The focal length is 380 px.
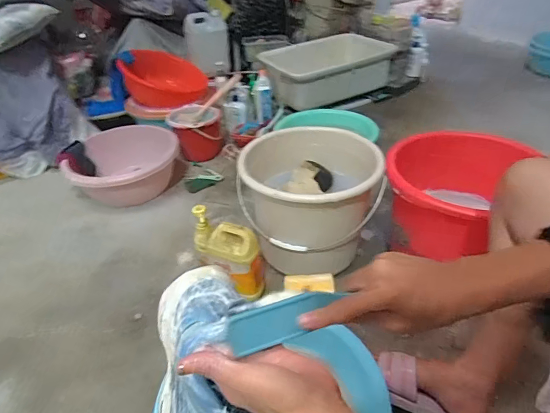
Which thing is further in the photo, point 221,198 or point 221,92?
point 221,92

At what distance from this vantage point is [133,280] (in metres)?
0.99

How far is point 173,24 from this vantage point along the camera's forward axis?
1785 mm

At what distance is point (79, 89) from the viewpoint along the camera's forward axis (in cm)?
182.2

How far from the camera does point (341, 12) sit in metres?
1.94

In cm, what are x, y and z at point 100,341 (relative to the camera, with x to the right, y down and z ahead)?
(-38.6, 29.8, 83.9)

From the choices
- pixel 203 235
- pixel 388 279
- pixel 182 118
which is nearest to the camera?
pixel 388 279

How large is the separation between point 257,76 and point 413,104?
74.7 cm

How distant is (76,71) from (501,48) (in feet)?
7.78

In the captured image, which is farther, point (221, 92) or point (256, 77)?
point (256, 77)

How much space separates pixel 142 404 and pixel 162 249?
456 mm

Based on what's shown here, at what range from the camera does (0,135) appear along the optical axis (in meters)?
1.34

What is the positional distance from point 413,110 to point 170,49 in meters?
1.20

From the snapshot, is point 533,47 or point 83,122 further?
point 533,47

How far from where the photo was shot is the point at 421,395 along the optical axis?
0.69 m

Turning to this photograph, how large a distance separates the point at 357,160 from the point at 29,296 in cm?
90.4

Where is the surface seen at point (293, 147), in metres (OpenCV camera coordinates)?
(0.049, -0.157, 1.012)

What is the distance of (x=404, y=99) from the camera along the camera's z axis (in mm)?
1892

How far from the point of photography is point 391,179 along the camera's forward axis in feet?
2.61

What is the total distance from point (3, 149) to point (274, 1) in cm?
143.2

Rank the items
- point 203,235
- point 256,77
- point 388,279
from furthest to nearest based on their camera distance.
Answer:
point 256,77
point 203,235
point 388,279

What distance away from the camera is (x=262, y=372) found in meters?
0.29

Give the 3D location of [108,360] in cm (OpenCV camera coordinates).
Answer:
(-35.2, 32.7, 80.5)
